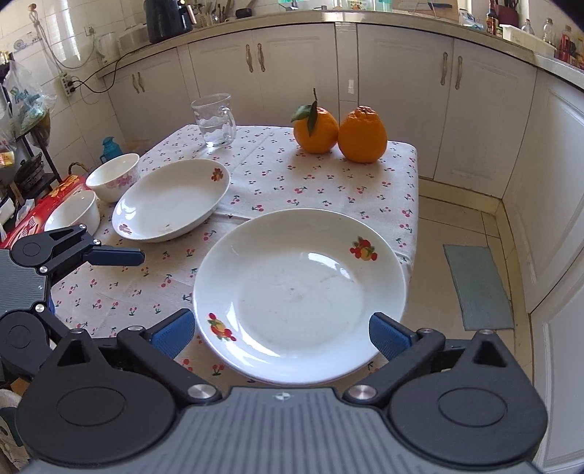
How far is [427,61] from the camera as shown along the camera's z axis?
737 mm

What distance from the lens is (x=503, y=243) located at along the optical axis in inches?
35.55

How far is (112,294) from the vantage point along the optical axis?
27.7 cm

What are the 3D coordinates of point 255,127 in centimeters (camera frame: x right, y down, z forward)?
(-6.0, -27.2, 55.9)

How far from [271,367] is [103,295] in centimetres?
23.6

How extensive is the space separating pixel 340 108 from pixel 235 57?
551 millimetres

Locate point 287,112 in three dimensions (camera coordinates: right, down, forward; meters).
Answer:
(0.019, -0.650, 1.170)

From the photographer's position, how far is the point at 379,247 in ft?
0.791

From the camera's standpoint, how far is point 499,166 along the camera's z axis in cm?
88.3

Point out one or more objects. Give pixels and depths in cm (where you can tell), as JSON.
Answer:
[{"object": "glass mug", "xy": [215, 121]}, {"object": "little table", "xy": [328, 171], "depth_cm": 40.9}]

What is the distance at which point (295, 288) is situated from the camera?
0.828 feet

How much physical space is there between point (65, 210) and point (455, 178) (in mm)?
1383

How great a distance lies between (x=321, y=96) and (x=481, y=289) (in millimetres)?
1022

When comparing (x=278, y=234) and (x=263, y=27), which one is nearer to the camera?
(x=278, y=234)

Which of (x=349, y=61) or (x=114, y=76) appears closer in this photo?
(x=349, y=61)

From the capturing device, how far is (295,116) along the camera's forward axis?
0.380 meters

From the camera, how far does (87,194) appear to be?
0.365 meters

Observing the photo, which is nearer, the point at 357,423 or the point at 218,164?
the point at 357,423
